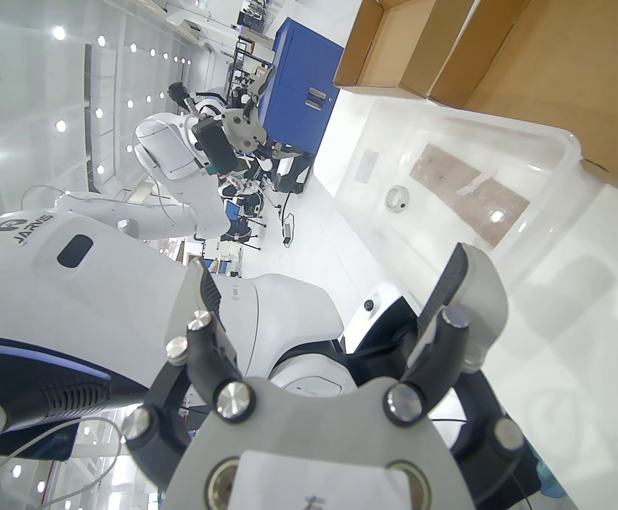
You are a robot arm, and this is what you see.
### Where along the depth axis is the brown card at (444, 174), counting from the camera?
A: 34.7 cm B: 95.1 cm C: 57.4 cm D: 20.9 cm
A

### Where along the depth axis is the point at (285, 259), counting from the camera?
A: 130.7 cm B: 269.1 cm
B

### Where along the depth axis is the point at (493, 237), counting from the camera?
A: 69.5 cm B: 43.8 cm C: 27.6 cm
C

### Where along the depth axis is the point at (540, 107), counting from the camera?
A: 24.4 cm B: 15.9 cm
A

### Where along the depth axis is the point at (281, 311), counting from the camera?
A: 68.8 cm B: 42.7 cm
B

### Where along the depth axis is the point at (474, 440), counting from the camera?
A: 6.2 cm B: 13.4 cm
A

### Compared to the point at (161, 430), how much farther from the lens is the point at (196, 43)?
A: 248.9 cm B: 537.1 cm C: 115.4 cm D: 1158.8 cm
B

